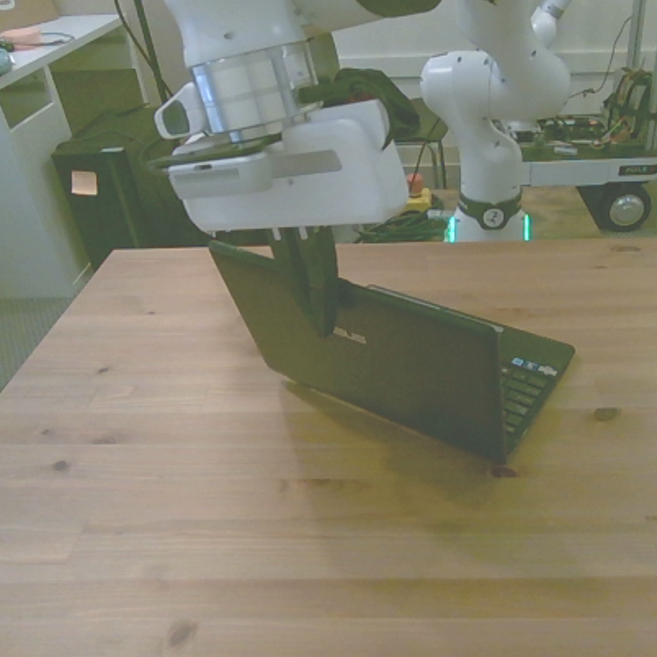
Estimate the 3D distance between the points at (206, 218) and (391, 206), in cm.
17.5
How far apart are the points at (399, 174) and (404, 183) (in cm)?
0.8
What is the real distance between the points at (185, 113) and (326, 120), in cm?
11.1
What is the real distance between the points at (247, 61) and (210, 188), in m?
0.124
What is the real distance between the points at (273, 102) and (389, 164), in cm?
8.7
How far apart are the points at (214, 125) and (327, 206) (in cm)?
9.3
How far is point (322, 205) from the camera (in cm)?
44.8
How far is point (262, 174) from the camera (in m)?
0.468
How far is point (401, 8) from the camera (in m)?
0.444
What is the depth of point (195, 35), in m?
0.410
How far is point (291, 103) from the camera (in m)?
0.427
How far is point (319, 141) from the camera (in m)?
0.426
